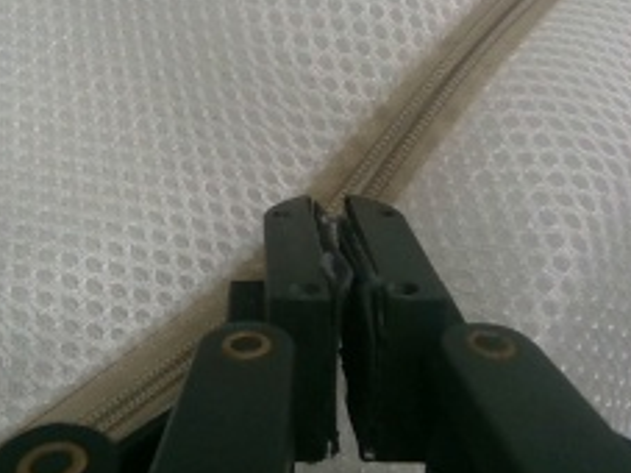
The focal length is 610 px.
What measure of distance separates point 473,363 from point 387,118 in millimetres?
65

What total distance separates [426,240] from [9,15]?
100 millimetres

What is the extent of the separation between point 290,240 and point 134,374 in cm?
3.1

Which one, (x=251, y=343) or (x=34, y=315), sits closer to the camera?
(x=251, y=343)

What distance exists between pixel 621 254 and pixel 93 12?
125mm

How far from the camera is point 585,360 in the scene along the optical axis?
10.9cm

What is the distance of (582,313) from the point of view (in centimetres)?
12.4

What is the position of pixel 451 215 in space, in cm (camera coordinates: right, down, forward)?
(2.4, -0.4, 11.0)

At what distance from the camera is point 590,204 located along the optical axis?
0.422 ft

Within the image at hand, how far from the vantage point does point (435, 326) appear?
73 mm

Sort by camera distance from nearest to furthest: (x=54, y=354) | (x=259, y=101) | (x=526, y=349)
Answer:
(x=526, y=349) → (x=54, y=354) → (x=259, y=101)

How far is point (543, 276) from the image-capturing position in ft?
0.387

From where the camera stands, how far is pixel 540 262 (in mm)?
120

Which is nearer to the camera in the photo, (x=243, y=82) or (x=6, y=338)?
(x=6, y=338)

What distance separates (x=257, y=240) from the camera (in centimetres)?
10.1

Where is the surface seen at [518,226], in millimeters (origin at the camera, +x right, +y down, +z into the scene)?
(37, -2, 113)

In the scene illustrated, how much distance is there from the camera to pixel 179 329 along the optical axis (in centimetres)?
9.4

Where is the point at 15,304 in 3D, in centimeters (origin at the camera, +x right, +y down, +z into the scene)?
(-5.3, 1.2, 10.4)

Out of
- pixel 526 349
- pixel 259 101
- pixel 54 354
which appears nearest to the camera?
pixel 526 349

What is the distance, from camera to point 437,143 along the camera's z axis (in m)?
0.117
